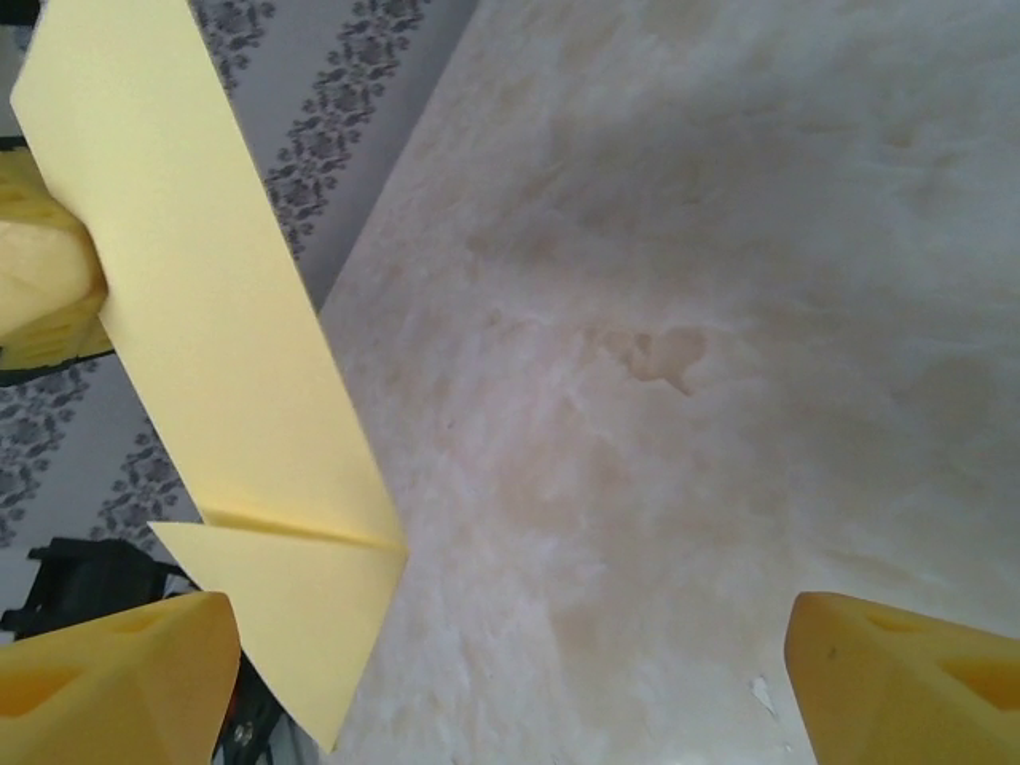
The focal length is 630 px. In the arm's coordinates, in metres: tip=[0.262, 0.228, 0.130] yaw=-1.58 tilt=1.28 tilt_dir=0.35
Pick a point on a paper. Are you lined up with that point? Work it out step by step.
Paper: at (118, 99)
Going straight down, the gripper lands at: (875, 721)
Gap right in the picture ≈ -0.007 m
Gap up in the picture ≈ 0.068 m
Picture right, in the arm's axes = (cos(yaw), sin(yaw)) = (cos(-1.58), sin(-1.58)) = (-0.009, -1.000)
Picture up, in the arm's axes = (-sin(yaw), cos(yaw)) = (1.000, -0.009)
Move = gap right × picture right + gap up × picture up = -0.007 × (-0.009, -1.000) + 0.068 × (1.000, -0.009) = (0.068, 0.006) m
Target = tip + move = (0.262, 0.228) + (0.068, 0.006) = (0.330, 0.234) m
Distance to move = √(0.068² + 0.006²) = 0.068 m
Lined up (within 0.02 m)? 0.068 ≥ 0.02, so no
